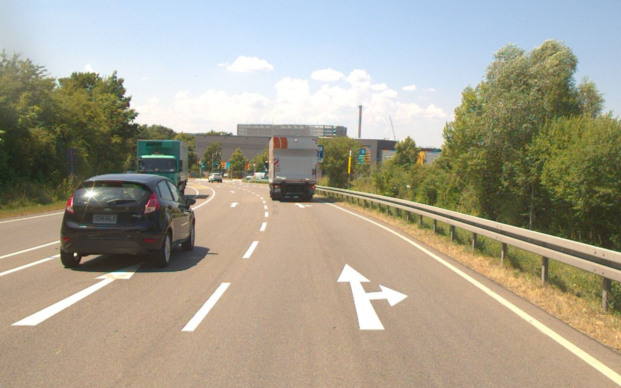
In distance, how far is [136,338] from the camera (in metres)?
6.33

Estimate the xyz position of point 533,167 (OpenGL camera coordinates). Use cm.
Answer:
(1161, 132, -3393)

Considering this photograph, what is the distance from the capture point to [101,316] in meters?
7.45

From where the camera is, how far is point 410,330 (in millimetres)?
6656

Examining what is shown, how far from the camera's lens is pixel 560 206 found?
119 feet

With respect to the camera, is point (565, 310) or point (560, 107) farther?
point (560, 107)

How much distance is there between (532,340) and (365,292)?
2818 mm

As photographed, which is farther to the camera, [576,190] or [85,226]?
[576,190]

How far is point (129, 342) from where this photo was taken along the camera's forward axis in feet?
20.2

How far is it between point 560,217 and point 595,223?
3201mm

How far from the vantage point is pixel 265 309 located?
770 cm

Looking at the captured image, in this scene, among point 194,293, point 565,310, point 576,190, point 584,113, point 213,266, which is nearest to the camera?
point 565,310

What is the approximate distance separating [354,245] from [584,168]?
701 inches

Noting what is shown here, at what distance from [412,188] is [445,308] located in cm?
5886

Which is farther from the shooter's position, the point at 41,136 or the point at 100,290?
the point at 41,136

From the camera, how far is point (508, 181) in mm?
39475

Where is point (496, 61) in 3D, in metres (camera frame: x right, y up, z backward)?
(11.15, 7.60, -39.13)

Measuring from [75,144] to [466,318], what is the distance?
41.5 m

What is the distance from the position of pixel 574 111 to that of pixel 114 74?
41859 millimetres

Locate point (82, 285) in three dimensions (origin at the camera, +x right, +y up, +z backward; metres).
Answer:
(-3.16, -1.21, -9.45)

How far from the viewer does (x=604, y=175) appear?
27218mm

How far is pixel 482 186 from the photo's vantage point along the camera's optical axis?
4457 cm

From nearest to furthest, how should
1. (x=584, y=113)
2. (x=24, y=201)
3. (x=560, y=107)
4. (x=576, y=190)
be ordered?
(x=576, y=190) < (x=24, y=201) < (x=584, y=113) < (x=560, y=107)
